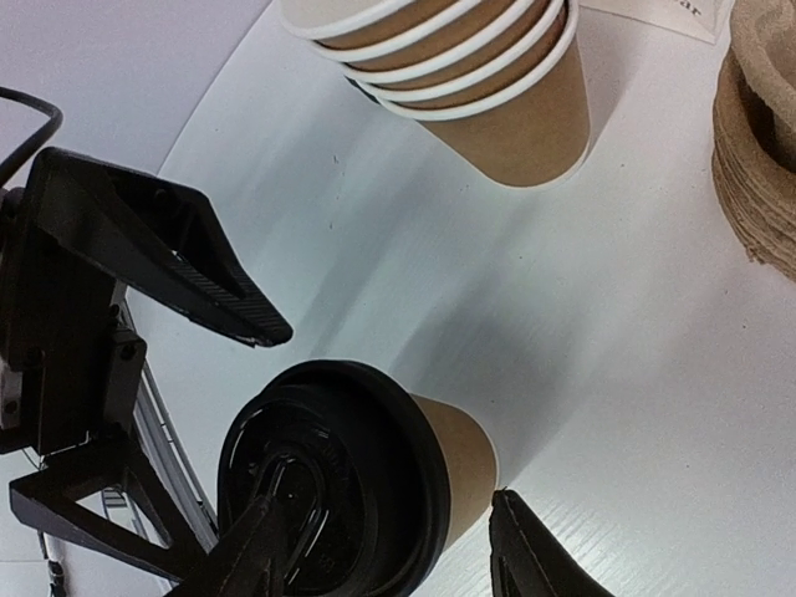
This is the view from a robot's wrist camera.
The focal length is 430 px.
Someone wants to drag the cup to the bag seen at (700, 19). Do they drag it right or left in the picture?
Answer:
Right.
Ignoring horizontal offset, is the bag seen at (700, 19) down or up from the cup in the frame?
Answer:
Up.
